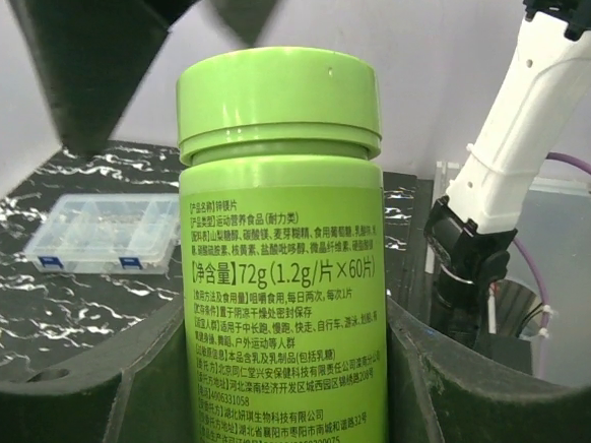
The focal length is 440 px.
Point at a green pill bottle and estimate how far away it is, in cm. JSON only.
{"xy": [276, 105], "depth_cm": 8.6}
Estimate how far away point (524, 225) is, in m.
0.653
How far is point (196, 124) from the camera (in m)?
0.092
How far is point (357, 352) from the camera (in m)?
0.092
